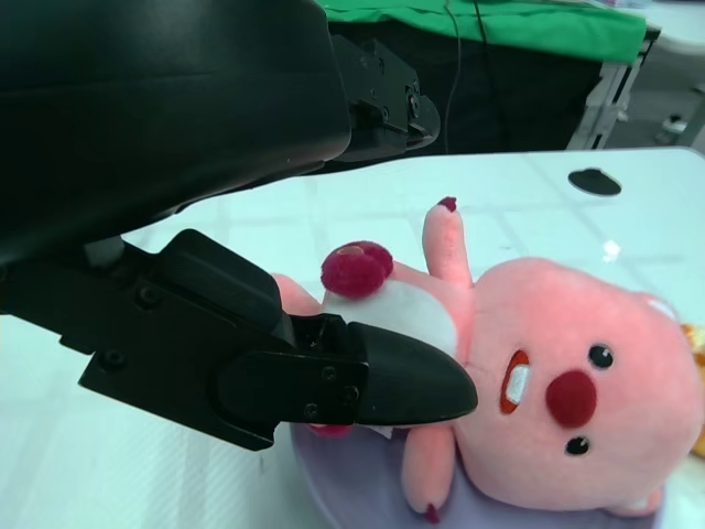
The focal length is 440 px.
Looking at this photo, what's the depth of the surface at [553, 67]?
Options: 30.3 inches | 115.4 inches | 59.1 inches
30.3 inches
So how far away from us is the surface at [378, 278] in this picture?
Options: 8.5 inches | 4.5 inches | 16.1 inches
8.5 inches
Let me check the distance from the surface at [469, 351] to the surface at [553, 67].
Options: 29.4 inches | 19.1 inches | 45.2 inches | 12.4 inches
29.4 inches
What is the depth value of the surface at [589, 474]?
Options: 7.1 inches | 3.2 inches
7.1 inches
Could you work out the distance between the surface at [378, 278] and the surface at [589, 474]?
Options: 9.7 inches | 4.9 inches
4.9 inches
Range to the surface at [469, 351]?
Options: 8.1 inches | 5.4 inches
8.1 inches
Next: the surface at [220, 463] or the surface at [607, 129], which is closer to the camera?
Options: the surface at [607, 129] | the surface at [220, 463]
the surface at [220, 463]
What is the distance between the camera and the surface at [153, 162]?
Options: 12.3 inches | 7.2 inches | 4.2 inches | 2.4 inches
2.4 inches
